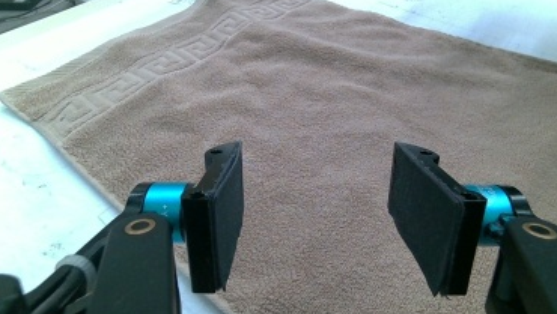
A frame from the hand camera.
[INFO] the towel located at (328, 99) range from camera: 291 millimeters
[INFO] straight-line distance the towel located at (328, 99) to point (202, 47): 155 millimeters
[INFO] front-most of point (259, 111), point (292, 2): point (259, 111)
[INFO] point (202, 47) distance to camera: 351 millimeters
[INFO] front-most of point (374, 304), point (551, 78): point (374, 304)
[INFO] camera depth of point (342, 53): 327 millimeters
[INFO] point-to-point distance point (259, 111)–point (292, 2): 209 millimeters
